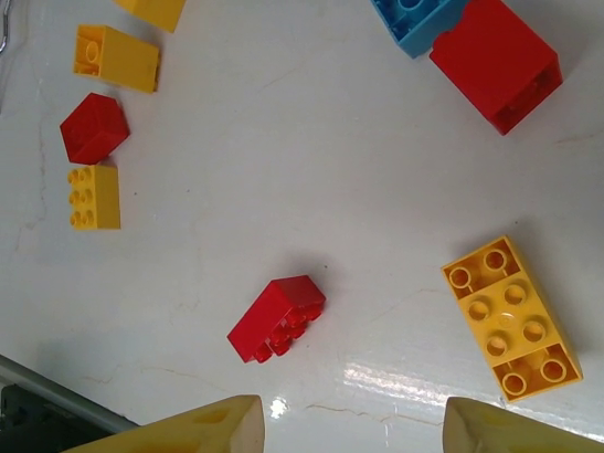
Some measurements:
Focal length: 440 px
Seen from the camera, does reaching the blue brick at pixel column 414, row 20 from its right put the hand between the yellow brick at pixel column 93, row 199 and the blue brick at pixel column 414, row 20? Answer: no
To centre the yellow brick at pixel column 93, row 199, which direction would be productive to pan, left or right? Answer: left
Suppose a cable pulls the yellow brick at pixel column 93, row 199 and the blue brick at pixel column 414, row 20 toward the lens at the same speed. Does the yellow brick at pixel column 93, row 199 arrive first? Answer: no
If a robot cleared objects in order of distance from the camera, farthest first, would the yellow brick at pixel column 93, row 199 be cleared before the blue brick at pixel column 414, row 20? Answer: yes
